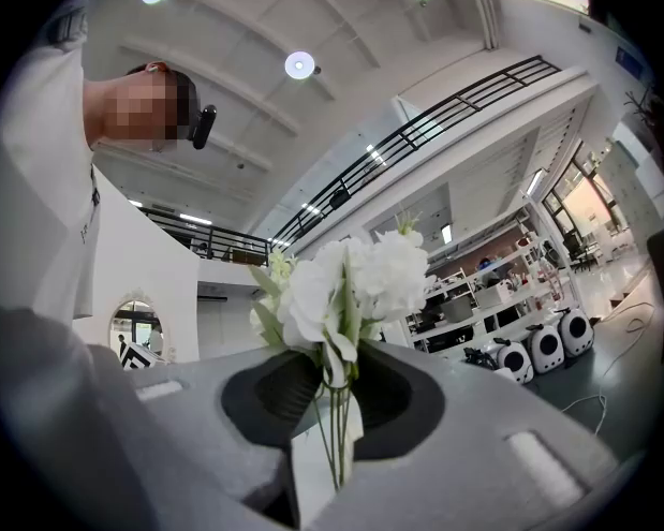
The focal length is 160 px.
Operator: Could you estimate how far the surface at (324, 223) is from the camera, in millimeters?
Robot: 2639 mm.
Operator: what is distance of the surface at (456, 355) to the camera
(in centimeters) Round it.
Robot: 147 cm.
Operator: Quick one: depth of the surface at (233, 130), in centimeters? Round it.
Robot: 330 cm.
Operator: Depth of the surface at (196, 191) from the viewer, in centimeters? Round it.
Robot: 443 cm.
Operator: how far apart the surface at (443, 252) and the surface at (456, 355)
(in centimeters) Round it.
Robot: 123 cm.
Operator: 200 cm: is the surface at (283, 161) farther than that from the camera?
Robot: Yes.
